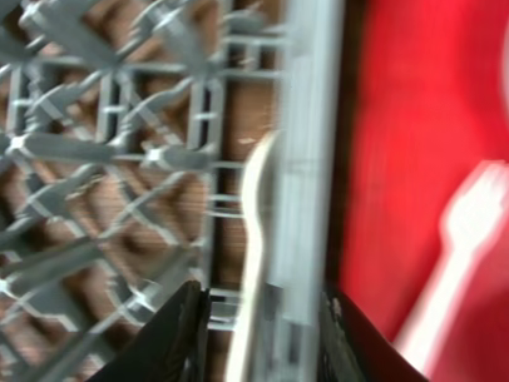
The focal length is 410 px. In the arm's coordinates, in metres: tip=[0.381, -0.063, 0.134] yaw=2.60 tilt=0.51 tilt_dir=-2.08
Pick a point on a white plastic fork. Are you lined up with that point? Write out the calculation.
White plastic fork: at (484, 198)
Going straight down, the gripper lands at: (268, 235)
Gap right in the image ≈ 0.126 m
Gap up in the image ≈ 0.019 m
Image right, in the arm's axes = (cos(yaw), sin(yaw)) = (cos(2.60), sin(2.60)) = (-0.857, 0.516)
Image up, in the arm's axes = (-sin(yaw), cos(yaw)) = (-0.516, -0.857)
Move = gap right · image right + gap up · image up = 0.126 · (-0.857, 0.516) + 0.019 · (-0.516, -0.857) = (-0.118, 0.049) m
Target = tip + move = (0.381, -0.063) + (-0.118, 0.049) = (0.263, -0.014) m
Distance to move = √((-0.118)² + 0.049²) = 0.128 m
Lined up (within 0.02 m)? 0.128 ≥ 0.02, so no
